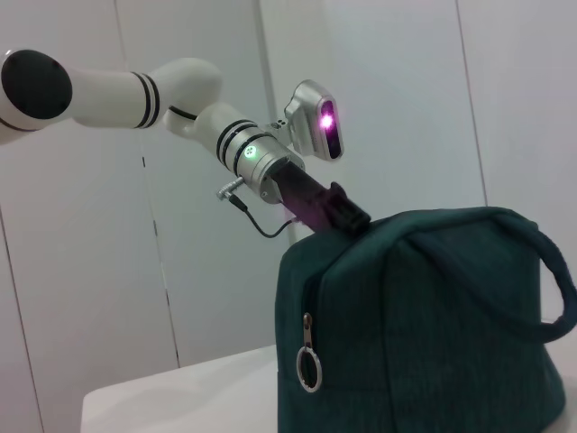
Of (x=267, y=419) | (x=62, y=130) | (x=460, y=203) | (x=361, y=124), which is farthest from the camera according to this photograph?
(x=62, y=130)

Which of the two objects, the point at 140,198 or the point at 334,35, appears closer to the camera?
the point at 334,35

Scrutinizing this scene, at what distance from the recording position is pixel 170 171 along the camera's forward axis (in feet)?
4.90

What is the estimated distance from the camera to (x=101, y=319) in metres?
1.49

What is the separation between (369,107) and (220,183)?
624 mm

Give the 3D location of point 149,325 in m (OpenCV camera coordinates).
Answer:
(-0.402, 0.294, 1.514)

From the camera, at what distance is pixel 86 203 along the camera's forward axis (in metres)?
1.47

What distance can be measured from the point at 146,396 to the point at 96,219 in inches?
35.59

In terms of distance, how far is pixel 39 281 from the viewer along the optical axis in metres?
1.46

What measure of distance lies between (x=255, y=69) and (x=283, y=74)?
5.79 inches

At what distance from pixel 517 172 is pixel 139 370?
117.8cm

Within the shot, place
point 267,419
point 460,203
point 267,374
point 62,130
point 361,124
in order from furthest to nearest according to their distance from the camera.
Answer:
point 62,130 > point 361,124 > point 460,203 > point 267,374 > point 267,419

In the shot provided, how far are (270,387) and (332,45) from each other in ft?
2.33

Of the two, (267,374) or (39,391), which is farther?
(39,391)

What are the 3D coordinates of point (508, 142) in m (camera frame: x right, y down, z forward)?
(0.278, -0.100, 0.714)

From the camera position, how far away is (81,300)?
58.34 inches

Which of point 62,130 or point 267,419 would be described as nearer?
point 267,419

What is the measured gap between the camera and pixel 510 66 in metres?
0.69

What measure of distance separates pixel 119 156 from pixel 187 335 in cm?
52.4

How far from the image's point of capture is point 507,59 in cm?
69.3

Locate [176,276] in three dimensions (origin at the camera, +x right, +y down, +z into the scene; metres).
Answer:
(-0.329, 0.160, 1.518)

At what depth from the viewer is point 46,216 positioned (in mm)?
1460

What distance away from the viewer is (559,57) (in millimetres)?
625
